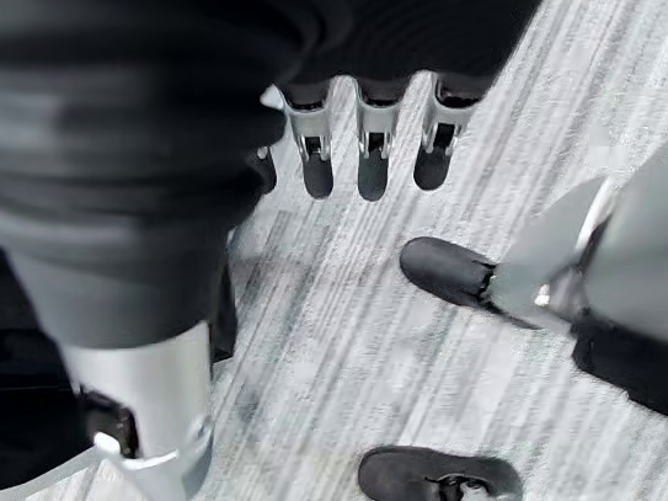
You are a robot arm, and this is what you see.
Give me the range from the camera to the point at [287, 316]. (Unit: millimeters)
525
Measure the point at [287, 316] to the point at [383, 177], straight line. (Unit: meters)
0.368
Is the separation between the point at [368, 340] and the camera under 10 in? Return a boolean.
false
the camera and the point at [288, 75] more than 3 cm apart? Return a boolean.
true
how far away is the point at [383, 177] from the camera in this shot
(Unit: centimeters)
19.1
